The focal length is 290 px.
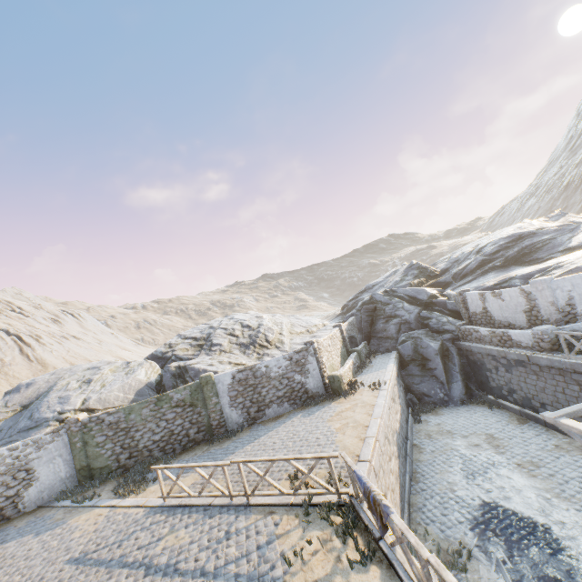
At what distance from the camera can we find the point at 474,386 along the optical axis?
18.1m

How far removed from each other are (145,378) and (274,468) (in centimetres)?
1176

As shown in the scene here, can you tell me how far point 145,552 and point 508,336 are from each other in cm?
1748

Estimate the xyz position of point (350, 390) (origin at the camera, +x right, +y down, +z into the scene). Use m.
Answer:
(3.24, 5.41, 15.82)

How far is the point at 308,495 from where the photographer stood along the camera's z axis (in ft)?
25.3

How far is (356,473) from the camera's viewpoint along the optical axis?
644 cm

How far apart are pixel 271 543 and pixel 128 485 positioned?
8130 mm

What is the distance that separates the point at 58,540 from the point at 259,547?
7.89 meters

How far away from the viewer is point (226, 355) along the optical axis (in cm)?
2153

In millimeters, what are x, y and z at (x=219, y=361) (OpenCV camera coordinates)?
(-4653, 4594, 18969)

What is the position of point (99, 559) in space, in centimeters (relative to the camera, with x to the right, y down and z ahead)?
(-530, 744, 805)

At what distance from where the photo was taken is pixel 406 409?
17422mm

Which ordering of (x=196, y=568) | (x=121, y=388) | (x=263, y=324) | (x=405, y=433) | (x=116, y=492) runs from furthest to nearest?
(x=263, y=324) → (x=121, y=388) → (x=405, y=433) → (x=116, y=492) → (x=196, y=568)

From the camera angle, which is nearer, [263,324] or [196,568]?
[196,568]

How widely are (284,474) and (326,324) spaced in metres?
21.5

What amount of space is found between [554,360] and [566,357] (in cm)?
47

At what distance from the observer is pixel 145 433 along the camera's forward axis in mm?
14273

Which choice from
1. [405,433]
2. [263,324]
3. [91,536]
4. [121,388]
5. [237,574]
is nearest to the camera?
[237,574]

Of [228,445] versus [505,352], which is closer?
[228,445]

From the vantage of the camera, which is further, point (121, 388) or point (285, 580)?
point (121, 388)

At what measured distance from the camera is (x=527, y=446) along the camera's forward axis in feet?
40.8

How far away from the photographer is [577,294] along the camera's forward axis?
13.2m

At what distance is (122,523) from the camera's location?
376 inches
